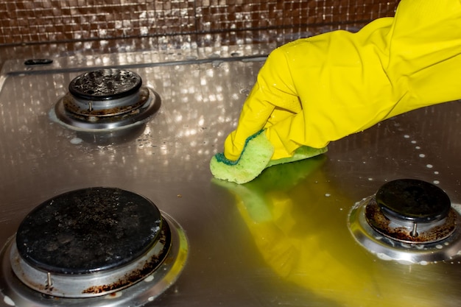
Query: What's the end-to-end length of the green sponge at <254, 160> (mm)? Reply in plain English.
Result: The physical length of the green sponge at <254, 160> comes to roughly 93 mm.
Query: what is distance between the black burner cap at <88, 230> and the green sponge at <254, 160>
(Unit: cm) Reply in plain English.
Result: Going straight from the black burner cap at <88, 230> to the green sponge at <254, 160> covers 15.3 cm.
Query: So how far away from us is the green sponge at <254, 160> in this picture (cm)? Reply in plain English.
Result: The green sponge at <254, 160> appears at a camera distance of 73.4 cm.
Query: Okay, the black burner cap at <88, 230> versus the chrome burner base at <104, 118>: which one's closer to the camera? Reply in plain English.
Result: Checking the black burner cap at <88, 230> against the chrome burner base at <104, 118>, the one with less depth is the black burner cap.
